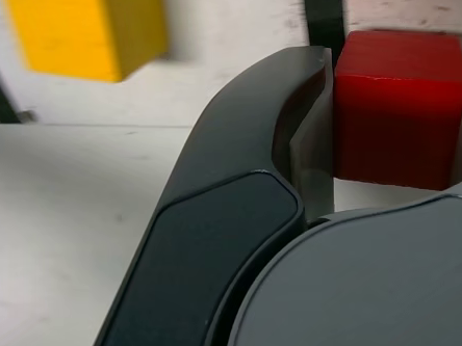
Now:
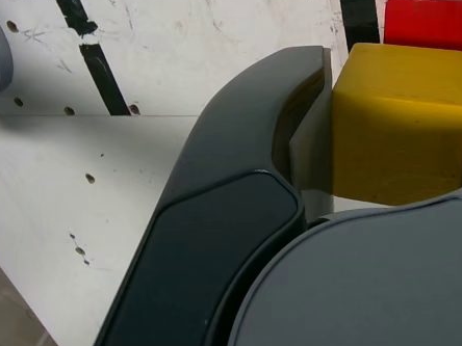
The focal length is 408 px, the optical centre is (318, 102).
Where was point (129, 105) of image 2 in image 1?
[23, 111]
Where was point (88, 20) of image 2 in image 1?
out of view
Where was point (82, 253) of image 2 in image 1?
out of view
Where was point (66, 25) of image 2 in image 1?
out of view
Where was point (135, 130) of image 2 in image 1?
[33, 141]
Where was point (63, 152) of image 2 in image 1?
out of view
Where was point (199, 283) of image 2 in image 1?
on the gripper
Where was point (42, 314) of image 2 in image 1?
out of view
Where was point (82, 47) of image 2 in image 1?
out of view
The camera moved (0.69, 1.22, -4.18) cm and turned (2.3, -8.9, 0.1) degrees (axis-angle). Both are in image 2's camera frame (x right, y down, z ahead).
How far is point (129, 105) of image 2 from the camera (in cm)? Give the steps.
Match in image 1: (23, 111)
Lens distortion: small
Without the rotation = (23, 111) rotated by (-2.3, 8.9, -0.1) degrees = (110, 126)
Shift in y = 126 - 105 = 21 px
Pixels from centre = 126 - 102 = 24 px
Depth = (focal length · move down - pixels from centre · move ahead) / shift = (408 · 1.22 - 24 · (-4.18)) / 21 = (497.76 - (-100.32)) / 21 = 598.08 / 21 = 28.5 cm
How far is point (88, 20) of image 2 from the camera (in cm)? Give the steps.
Match in image 1: out of view, so can't triangulate
Estimated depth ≈ 26.1 cm
